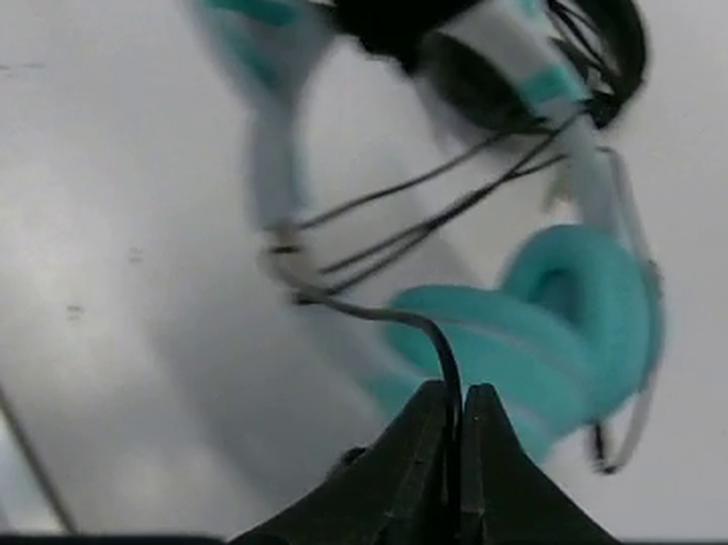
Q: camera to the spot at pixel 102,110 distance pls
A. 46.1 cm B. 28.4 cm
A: A
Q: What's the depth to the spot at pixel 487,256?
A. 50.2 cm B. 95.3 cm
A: A
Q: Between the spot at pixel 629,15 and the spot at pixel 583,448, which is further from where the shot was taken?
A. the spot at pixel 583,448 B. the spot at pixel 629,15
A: B
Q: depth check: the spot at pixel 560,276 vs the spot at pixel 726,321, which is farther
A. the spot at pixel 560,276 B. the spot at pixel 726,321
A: B
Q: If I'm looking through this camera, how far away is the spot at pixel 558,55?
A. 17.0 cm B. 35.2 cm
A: B
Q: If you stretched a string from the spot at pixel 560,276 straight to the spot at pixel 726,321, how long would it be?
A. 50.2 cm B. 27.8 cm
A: B
